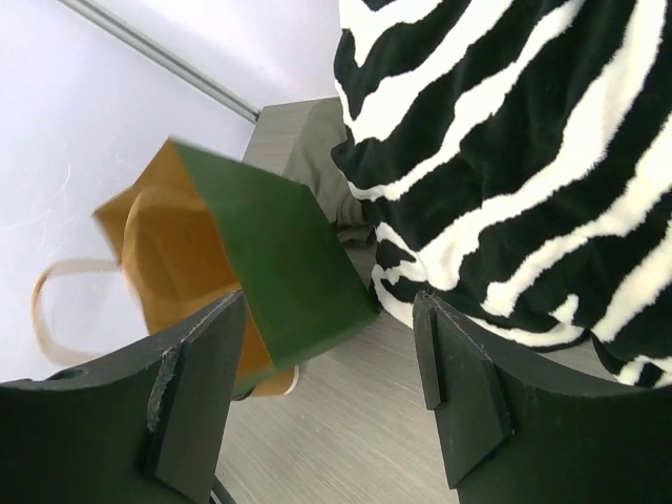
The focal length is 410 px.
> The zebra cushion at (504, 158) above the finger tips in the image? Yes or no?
Yes.
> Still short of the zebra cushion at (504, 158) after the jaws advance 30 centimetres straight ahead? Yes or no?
no
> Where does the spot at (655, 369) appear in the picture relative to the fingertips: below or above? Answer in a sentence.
The spot at (655, 369) appears below the fingertips in the picture.
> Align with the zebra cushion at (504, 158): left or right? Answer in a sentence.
The side of the gripper that the zebra cushion at (504, 158) is on is the right.
